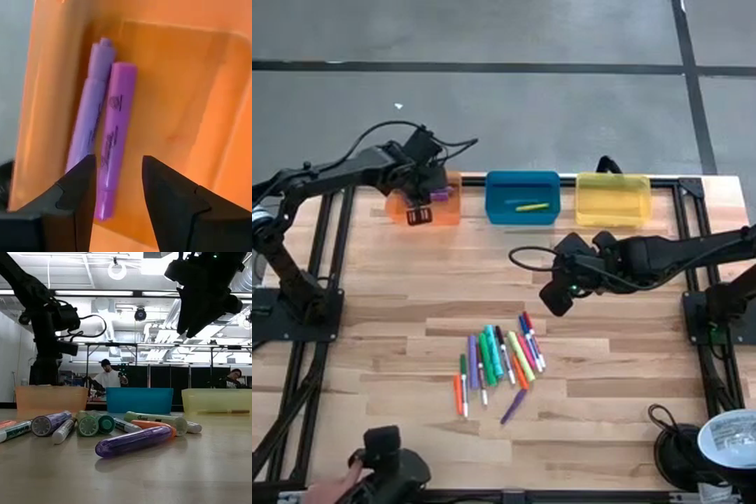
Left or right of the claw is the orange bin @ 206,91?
right
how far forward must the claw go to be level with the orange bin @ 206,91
about 6.1 cm
